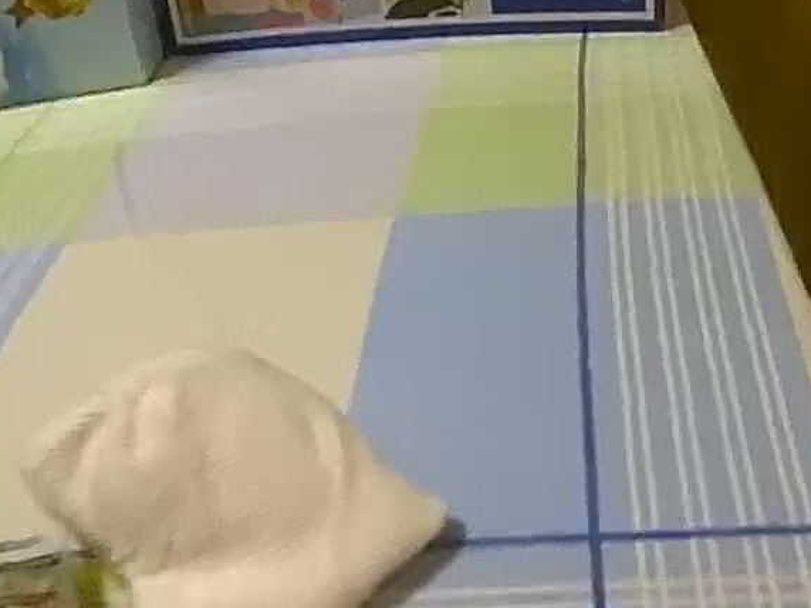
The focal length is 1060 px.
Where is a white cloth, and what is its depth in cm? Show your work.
Pixel: (246, 516)
Edge pixels: (124, 576), (342, 415)
Span in the image = sqrt((342 - 124)**2 + (576 - 415)**2) = 271 px
Real span ~ 7.4 cm
Distance = focal length * real span / span in the image = 1060 * 7.4 / 271 = 28.9 cm
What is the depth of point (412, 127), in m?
0.489
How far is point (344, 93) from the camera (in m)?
0.522
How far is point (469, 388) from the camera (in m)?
0.348
